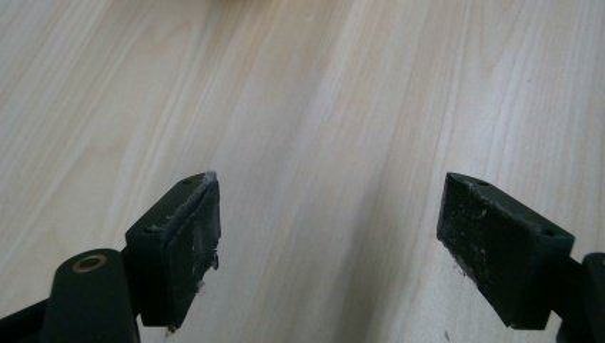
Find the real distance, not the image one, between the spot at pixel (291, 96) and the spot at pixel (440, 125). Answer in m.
0.076
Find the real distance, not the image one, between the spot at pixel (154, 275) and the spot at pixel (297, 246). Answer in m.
0.083
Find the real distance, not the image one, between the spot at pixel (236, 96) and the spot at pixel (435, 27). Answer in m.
0.113
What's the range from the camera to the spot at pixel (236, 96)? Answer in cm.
16.5
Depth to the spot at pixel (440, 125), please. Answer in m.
0.151
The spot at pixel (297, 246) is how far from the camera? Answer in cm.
14.3
